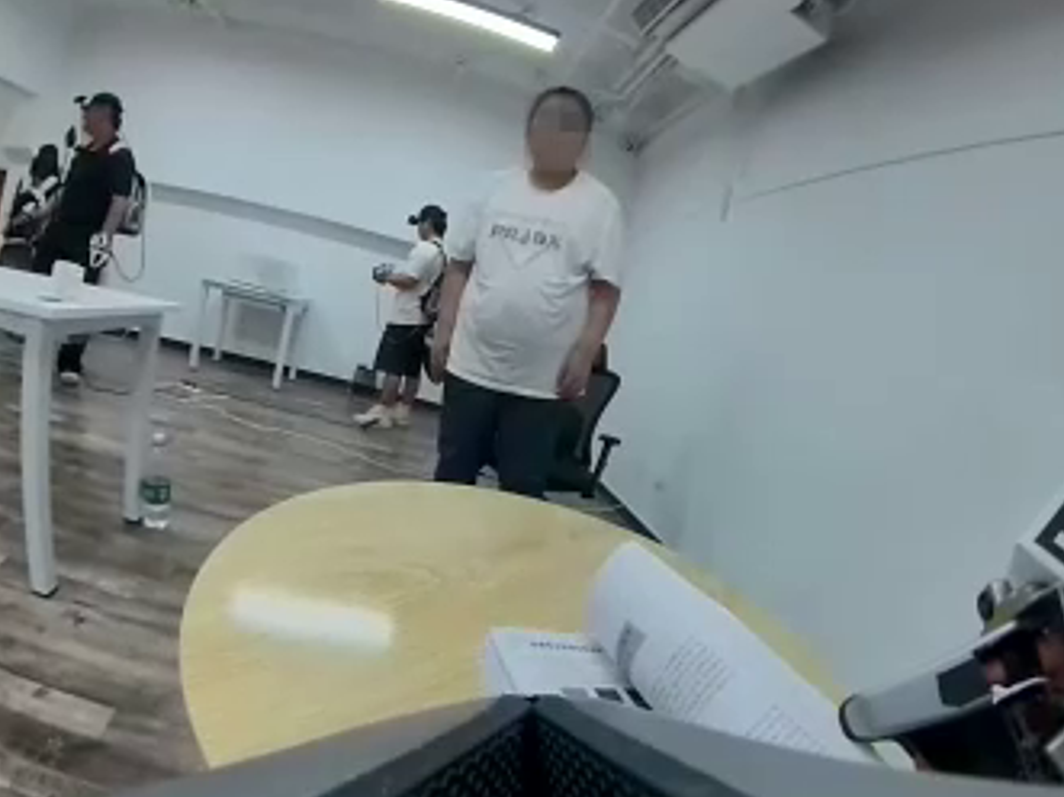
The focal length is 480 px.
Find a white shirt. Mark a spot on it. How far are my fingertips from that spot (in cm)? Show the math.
Where the fingertips would meet: at (559, 691), depth ~ 11.0 cm
White shirt: at (544, 284), depth ~ 138.4 cm
Forward = object depth - fingertip depth = 138.4 - 11.0 = 127.4 cm
Right of the fingertips ~ 4.6 cm
Down from the fingertips ~ -60.0 cm
Total distance = sqrt(forward**2 + right**2 + down**2) = sqrt(127.4**2 + 4.6**2 + (-60.0)**2) = 140.9 cm
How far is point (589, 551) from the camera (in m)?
0.574
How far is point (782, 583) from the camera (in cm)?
179.5
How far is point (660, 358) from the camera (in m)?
3.117
